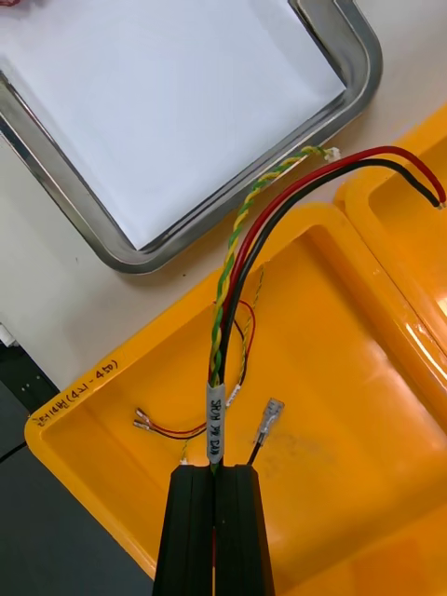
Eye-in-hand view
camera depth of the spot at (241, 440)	35cm
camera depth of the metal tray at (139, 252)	31cm
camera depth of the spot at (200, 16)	28cm
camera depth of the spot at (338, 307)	32cm
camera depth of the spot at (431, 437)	34cm
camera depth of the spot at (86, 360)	36cm
